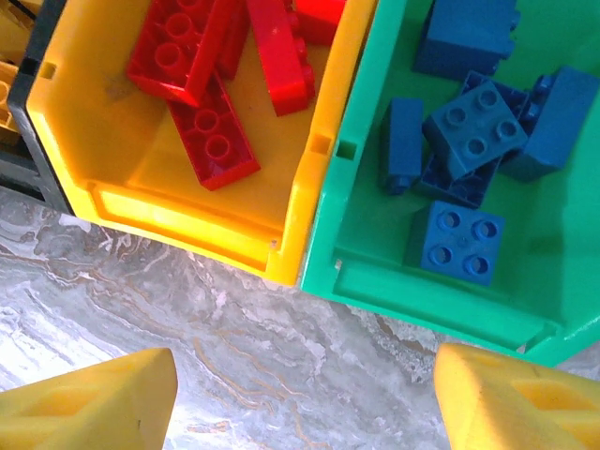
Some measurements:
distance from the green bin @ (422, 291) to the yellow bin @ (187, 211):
11 cm
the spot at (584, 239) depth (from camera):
16 cm
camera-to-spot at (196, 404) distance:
21 cm
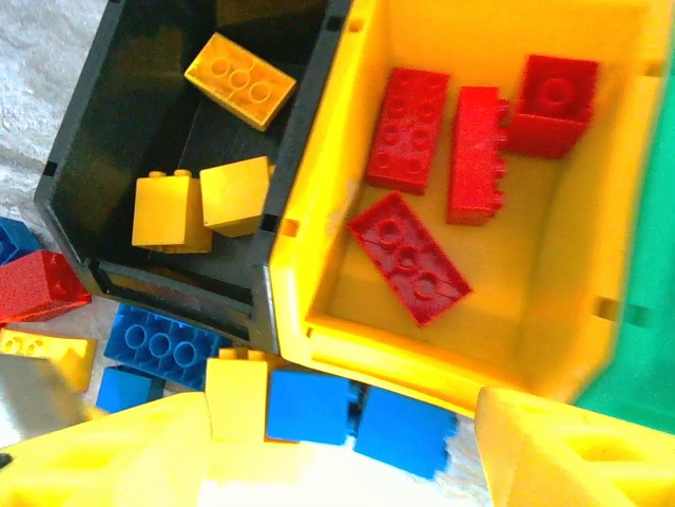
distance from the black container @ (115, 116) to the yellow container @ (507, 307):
22 cm
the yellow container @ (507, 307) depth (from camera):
21 cm
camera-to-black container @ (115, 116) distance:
21 cm
